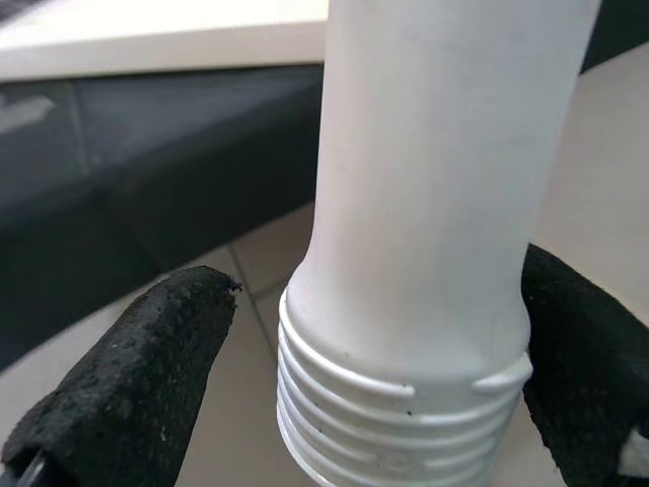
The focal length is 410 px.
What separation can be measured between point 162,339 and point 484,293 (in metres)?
0.051

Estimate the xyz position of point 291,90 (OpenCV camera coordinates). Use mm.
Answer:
(-29, -122, 334)

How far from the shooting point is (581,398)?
0.063 meters

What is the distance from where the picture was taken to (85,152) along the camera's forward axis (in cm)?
32.1

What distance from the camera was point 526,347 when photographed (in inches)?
2.92

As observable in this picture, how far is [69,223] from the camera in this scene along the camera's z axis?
31.2 cm

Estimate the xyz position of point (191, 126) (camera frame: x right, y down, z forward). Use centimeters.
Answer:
(-10.6, -9.1, 32.4)

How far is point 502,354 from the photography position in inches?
2.69

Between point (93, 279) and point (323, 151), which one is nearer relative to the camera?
point (323, 151)

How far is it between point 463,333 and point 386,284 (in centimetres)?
1.5

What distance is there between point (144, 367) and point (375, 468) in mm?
41

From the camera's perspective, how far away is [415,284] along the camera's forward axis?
6.1 centimetres

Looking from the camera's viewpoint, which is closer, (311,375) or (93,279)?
(311,375)

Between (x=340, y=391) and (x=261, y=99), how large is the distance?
0.304m

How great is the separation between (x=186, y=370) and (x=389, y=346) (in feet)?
0.118

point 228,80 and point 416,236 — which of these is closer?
point 416,236

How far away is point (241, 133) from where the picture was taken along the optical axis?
33.3 cm

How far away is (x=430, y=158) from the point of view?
55mm

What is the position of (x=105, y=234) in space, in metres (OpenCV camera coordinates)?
(-0.175, -0.006, 0.329)

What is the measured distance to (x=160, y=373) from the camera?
2.54 inches
